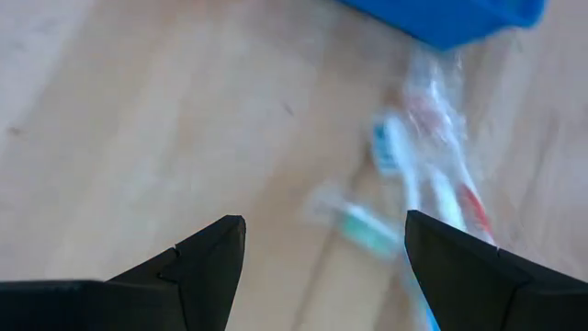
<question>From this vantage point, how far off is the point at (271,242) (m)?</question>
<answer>0.18 m</answer>
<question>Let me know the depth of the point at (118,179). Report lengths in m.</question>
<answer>0.17 m</answer>
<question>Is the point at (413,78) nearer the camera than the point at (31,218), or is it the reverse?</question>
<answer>The point at (31,218)</answer>
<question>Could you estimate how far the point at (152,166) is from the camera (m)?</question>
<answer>0.17 m</answer>
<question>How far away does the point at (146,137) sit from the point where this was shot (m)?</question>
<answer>0.17 m</answer>
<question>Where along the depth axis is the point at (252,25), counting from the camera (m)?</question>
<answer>0.19 m</answer>
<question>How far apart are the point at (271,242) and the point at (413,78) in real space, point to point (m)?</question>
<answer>0.14 m</answer>
